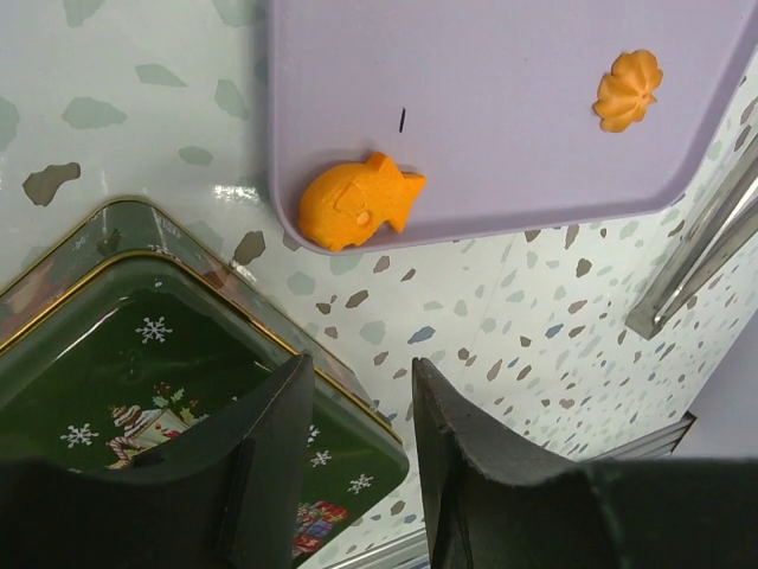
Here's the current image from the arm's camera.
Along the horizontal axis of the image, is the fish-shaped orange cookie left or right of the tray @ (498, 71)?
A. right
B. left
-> B. left
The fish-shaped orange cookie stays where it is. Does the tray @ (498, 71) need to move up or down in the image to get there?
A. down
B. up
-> A. down
